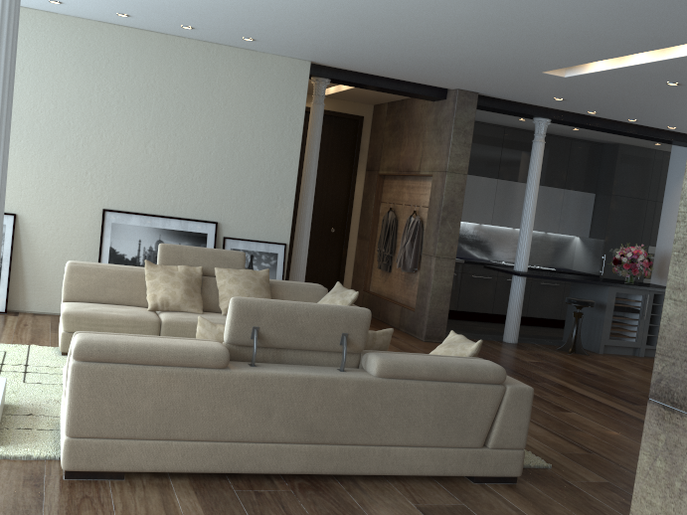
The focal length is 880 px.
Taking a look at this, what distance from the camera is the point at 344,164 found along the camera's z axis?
43.0 feet

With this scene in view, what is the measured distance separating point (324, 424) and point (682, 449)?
2365 mm

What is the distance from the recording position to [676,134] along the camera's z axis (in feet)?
38.1

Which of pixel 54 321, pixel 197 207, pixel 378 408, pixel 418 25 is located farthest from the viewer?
pixel 197 207

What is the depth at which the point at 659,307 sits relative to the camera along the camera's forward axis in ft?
38.0

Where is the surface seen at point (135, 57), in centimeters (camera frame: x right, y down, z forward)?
(-211, -204, 920)

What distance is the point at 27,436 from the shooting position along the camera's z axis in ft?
16.0

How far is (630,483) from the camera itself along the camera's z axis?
539 cm

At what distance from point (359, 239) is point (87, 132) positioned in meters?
4.97

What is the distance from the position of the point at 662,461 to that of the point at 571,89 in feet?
23.4

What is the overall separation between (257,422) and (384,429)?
71 centimetres

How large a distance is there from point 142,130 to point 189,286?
2267 millimetres

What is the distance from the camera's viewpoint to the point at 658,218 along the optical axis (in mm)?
14002

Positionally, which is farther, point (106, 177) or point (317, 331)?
point (106, 177)

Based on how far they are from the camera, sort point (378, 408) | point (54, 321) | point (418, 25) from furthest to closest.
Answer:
point (54, 321)
point (418, 25)
point (378, 408)

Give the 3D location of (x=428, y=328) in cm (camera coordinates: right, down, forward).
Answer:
(101, 85, 1047)

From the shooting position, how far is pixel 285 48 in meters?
9.14

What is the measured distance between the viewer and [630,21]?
606 cm

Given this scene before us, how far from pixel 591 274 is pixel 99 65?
814cm

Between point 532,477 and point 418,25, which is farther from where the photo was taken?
point 418,25

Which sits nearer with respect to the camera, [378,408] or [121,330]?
[378,408]

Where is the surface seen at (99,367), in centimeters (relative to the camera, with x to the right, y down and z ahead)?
(-118, 53, 431)

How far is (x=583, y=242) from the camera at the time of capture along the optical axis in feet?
46.9
